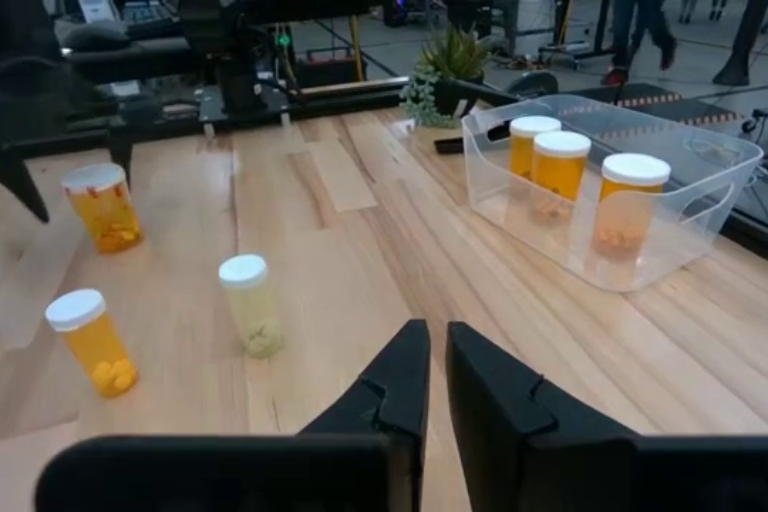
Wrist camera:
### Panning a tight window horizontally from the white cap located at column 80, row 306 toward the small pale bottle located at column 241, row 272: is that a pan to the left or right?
right

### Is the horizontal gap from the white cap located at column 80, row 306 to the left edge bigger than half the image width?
no

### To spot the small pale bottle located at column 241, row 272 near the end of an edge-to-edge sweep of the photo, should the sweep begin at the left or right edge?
right

